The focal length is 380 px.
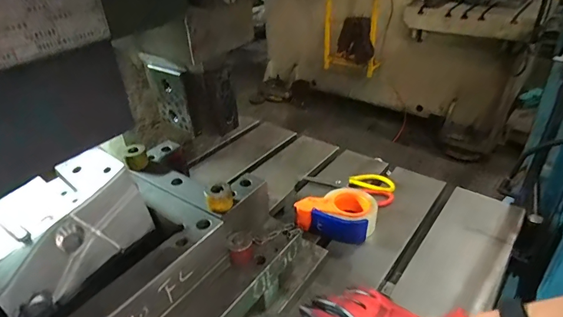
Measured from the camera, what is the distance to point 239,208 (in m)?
0.635

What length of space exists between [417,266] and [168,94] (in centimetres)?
53.9

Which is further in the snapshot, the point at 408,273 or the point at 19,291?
the point at 408,273

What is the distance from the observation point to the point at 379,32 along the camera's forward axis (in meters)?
2.583

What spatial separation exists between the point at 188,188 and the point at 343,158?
491mm

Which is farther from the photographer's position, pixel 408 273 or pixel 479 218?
pixel 479 218

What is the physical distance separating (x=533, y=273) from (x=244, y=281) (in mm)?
673

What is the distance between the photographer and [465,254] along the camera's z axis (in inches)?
28.56

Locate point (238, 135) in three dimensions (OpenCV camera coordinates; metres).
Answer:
(-0.145, -0.076, 1.257)

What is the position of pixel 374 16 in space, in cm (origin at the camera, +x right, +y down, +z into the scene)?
(61.7, -94.5, 249.9)

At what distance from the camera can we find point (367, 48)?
2612mm

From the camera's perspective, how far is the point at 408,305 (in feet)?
2.243

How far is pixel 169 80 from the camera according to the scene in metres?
0.547

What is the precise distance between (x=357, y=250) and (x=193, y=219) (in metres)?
0.344

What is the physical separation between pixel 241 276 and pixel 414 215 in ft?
1.542

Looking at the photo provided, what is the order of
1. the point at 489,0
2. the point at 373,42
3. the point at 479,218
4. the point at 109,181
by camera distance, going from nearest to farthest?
the point at 109,181 → the point at 479,218 → the point at 489,0 → the point at 373,42

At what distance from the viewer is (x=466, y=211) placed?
2.612ft

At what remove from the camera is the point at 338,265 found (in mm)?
711

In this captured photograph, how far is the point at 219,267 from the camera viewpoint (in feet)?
1.822

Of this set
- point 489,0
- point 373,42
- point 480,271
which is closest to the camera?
point 480,271

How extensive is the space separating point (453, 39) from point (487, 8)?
0.751ft

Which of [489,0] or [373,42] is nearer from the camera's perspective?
[489,0]

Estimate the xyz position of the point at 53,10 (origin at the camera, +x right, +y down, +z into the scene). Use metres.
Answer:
(-0.141, -0.092, 0.232)
